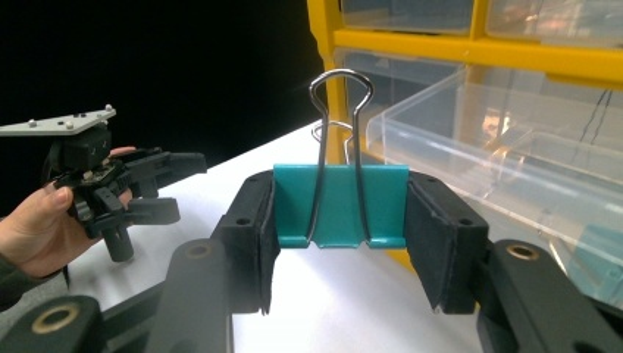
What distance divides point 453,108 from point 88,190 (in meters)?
0.315

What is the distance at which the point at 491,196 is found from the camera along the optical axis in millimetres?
112

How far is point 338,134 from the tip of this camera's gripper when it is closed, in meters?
0.212

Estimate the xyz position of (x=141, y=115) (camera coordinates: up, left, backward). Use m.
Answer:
(0.158, 0.440, -0.827)

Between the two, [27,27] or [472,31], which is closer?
[472,31]

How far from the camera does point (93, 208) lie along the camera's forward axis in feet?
0.948

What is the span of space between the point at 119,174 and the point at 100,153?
28 mm

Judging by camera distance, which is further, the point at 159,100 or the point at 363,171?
the point at 159,100

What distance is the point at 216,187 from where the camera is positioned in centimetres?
49.1

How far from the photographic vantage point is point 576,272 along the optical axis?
0.116 metres

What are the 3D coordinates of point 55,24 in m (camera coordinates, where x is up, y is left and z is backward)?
(0.331, 0.558, -0.691)

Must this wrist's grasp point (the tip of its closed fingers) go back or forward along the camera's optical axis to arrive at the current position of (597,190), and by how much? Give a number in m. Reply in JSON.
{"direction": "back", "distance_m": 0.022}

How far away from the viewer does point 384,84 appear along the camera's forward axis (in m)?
0.258

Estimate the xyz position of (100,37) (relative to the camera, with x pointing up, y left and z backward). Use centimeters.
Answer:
(32.1, 48.8, -73.5)

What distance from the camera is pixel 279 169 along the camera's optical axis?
98 millimetres

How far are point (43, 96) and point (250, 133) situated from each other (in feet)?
1.667

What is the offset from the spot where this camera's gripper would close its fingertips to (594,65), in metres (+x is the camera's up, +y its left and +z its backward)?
(0.056, -0.118, -0.030)

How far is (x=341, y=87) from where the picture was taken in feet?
0.977

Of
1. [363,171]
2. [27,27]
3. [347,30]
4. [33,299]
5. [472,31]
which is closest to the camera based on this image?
[363,171]

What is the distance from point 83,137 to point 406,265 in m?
0.334

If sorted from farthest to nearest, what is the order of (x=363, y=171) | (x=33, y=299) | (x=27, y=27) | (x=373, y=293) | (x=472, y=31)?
(x=27, y=27)
(x=33, y=299)
(x=373, y=293)
(x=472, y=31)
(x=363, y=171)

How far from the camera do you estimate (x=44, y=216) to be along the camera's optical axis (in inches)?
11.04

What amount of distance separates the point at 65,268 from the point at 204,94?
2.046 ft

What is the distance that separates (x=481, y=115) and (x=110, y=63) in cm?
84.5

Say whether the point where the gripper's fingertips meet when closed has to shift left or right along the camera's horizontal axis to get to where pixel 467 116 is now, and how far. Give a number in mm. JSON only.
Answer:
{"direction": "right", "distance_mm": 89}

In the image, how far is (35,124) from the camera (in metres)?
0.284

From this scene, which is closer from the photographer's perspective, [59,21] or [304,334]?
[304,334]
